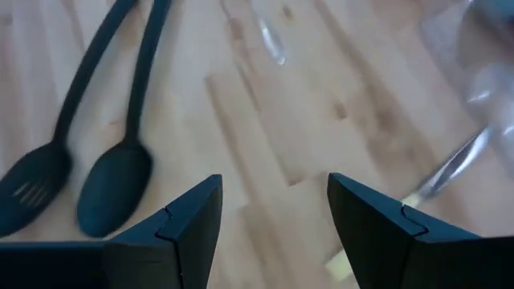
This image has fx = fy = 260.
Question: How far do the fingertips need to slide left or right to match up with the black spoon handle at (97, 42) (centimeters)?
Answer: Left: 20.0 centimeters

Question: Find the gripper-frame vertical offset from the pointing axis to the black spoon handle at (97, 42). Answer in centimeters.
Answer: Up: 5.8 centimeters

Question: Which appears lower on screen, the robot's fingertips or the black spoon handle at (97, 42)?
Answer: The robot's fingertips

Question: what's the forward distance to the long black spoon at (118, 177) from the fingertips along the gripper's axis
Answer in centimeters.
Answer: 13.6 centimeters

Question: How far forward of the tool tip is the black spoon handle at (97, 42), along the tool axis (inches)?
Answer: 9.3 inches

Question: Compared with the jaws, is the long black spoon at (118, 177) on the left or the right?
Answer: Left

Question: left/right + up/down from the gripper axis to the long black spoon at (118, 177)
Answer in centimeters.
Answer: Left: 14.8 centimeters, then down: 7.0 centimeters

